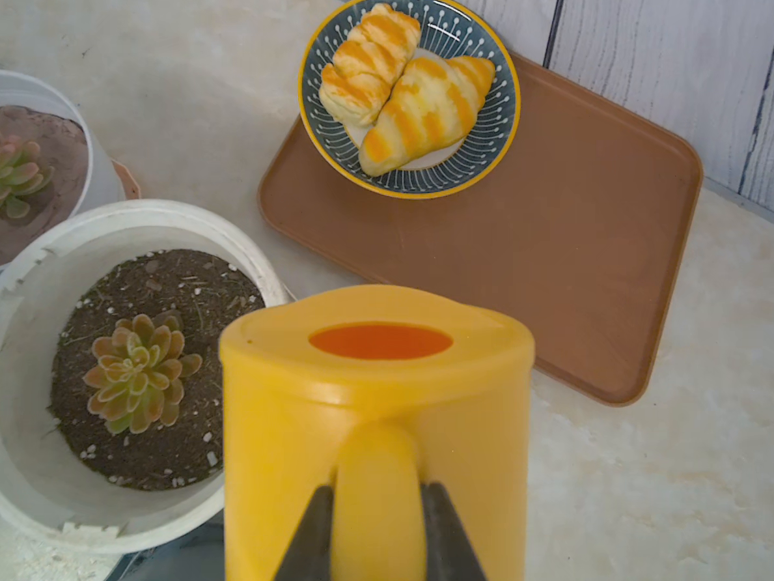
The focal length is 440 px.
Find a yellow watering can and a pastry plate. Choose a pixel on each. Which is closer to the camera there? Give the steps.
Yellow watering can: pixel (411, 515), depth ≈ 7.8 cm
Pastry plate: pixel (446, 170), depth ≈ 41.1 cm
Compare the depths: 7.8 < 41.1
Closer to the camera: yellow watering can
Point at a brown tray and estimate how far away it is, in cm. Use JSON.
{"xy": [554, 243], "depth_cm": 42.8}
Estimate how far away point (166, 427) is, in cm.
25.4
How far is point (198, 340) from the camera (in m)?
0.27
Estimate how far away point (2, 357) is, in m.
0.23
